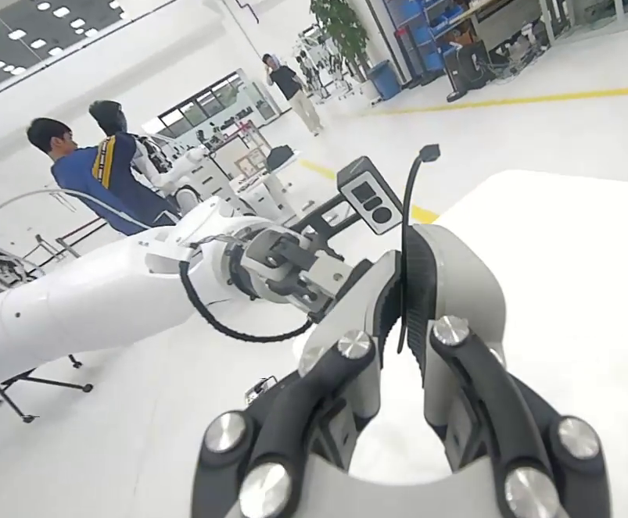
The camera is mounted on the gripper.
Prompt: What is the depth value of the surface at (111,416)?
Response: 2.61 metres.

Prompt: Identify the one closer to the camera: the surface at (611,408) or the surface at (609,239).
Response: The surface at (611,408).

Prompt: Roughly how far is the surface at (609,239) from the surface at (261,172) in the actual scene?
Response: 2.74 metres.

